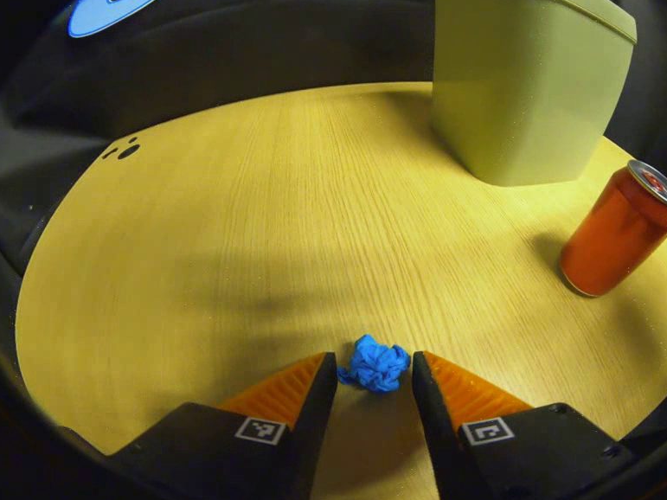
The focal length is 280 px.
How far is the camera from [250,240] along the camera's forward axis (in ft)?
0.72

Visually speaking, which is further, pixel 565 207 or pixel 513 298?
pixel 565 207

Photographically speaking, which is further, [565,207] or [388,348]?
[565,207]

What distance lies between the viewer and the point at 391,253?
19.9cm

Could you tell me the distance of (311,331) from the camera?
164mm

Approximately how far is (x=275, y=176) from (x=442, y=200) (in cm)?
17.0

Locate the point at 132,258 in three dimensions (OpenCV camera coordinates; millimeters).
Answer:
(-197, 13, 219)

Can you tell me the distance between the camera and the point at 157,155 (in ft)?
1.19

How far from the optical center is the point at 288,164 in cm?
29.0

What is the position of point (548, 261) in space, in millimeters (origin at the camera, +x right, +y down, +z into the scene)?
(172, 14, 176)

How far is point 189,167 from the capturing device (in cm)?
31.6

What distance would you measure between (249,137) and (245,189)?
139 millimetres

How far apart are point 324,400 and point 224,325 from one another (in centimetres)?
9.4

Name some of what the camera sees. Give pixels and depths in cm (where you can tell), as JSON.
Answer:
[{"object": "orange pop can", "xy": [618, 229]}, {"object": "blue crumpled paper", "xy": [376, 363], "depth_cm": 13.2}, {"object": "wooden desk", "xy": [203, 244], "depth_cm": 22.1}, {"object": "green desktop garbage bin", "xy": [525, 80], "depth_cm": 14.1}]

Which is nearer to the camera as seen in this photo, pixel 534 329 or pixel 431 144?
pixel 534 329

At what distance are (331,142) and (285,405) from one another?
31.5 centimetres

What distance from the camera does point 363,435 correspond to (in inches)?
4.62

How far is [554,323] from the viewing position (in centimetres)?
14.2
